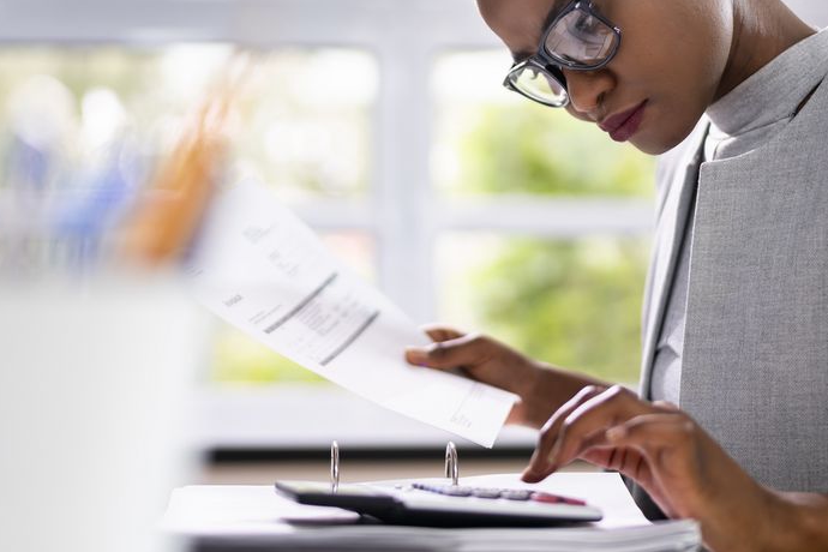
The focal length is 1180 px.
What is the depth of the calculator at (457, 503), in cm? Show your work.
Edge pixels: (284, 496), (602, 513)
True span: about 16.0 cm
Span in pixels = sqrt((602 - 284)^2 + (513 - 496)^2) = 318 px
Distance from the camera = focal length * true span / span in pixels = 1180 * 16.0 / 318 = 59.4 cm
